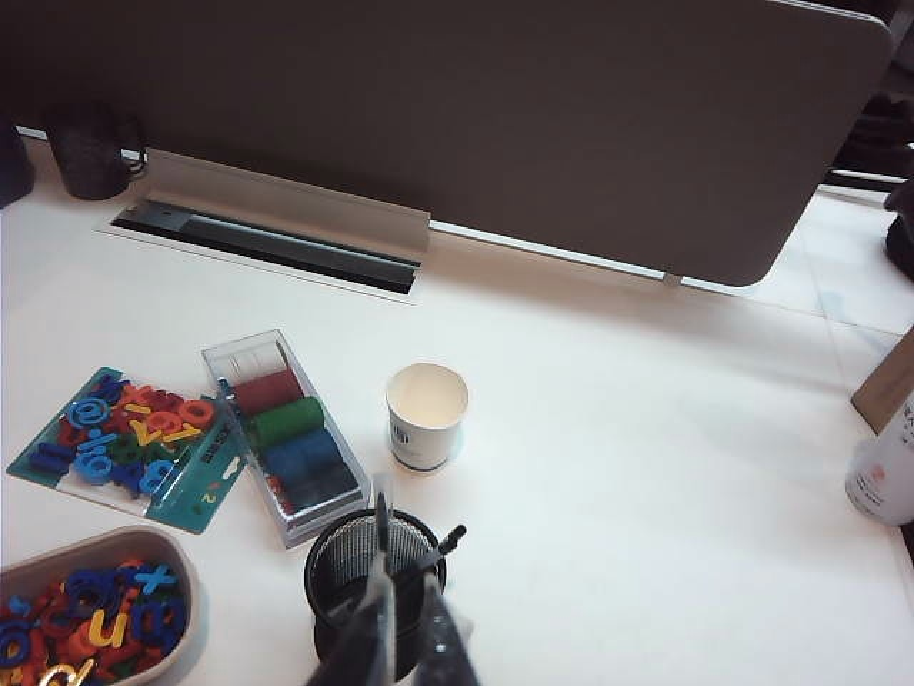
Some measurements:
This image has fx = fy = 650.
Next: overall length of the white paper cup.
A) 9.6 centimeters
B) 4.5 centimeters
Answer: A
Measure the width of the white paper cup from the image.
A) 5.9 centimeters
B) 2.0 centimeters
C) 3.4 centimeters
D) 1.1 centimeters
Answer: A
